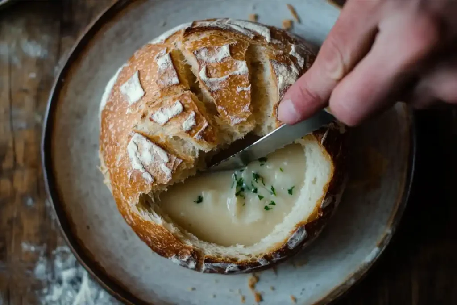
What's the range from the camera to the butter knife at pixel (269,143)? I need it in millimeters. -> approximately 389 millimeters
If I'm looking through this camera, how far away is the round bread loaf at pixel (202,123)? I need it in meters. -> approximately 0.380 meters
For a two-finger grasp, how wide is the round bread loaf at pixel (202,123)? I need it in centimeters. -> approximately 16.2 centimeters
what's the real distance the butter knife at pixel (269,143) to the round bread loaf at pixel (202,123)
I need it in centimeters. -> approximately 4.5 centimeters
